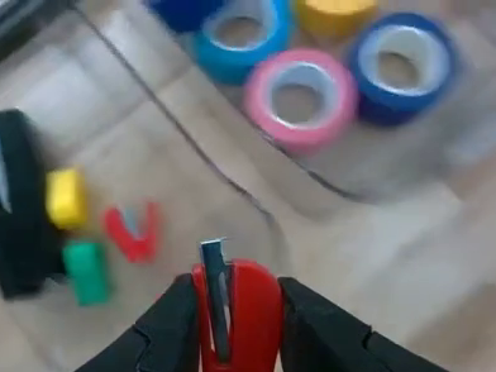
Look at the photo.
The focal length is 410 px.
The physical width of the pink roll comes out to 6 centimetres.
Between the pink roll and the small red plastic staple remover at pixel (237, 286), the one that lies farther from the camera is the pink roll.
